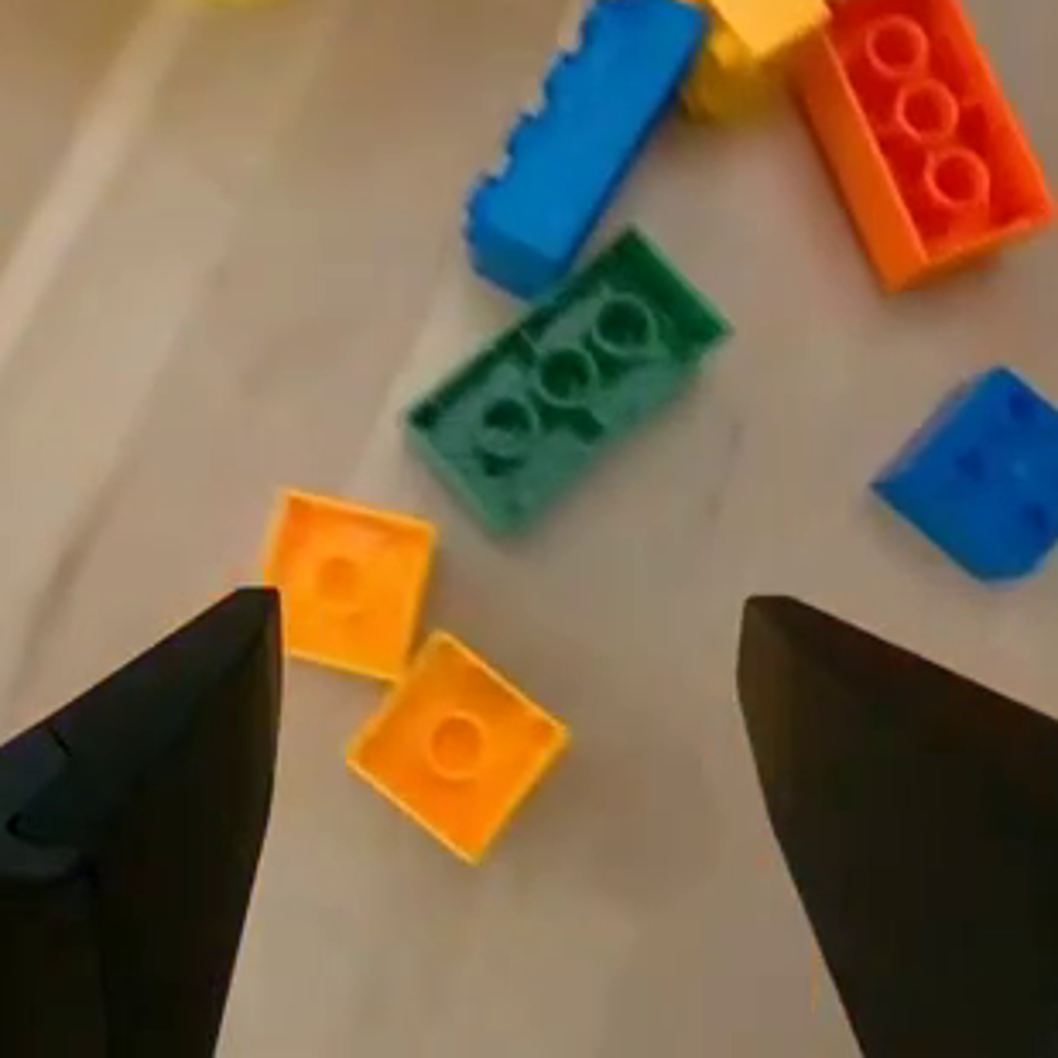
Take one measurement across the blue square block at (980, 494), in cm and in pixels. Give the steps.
Actual span ≈ 3.6 cm
Edge pixels: (938, 545), (1053, 409)
Span in the image = √((1053 - 938)² + (545 - 409)²) = 178 px
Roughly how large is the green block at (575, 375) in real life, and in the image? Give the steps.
Actual span ≈ 6.6 cm
Edge pixels: (446, 489), (685, 278)
Span in the image = √((685 - 446)² + (489 - 278)²) = 319 px
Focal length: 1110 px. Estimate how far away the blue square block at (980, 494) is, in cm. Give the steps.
Distance = focal length × actual span / span in the image = 1110 × 3.6 / 178 = 22.4 cm
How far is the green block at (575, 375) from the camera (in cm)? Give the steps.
Distance = focal length × actual span / span in the image = 1110 × 6.6 / 319 = 23.0 cm
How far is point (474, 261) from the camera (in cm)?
24.8
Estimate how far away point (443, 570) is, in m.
0.242
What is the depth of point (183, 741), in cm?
7.4
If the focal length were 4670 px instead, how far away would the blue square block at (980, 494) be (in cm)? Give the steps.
Distance = focal length × actual span / span in the image = 4670 × 3.6 / 178 = 94.4 cm
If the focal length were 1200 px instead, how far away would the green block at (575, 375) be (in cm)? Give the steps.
Distance = focal length × actual span / span in the image = 1200 × 6.6 / 319 = 24.8 cm
